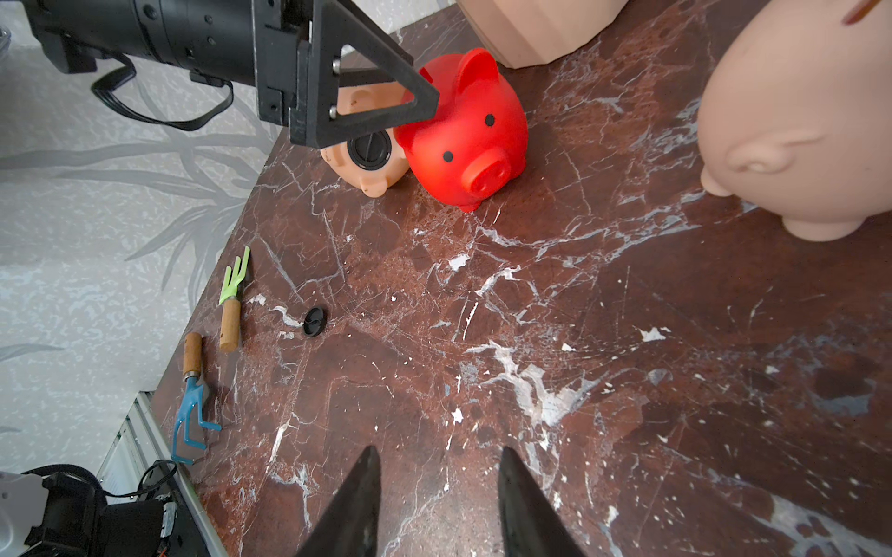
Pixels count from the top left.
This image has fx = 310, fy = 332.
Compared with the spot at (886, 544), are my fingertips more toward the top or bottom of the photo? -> Top.
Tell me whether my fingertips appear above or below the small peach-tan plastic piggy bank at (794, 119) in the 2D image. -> Below.
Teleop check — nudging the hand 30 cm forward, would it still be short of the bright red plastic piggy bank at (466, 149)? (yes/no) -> No.
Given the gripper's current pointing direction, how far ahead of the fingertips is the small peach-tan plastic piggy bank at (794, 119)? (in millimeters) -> About 75 mm.
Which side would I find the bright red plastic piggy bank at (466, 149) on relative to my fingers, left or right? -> Right.
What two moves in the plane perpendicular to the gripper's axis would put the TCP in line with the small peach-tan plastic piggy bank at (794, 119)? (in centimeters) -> 14.0 cm right, 8.6 cm up.
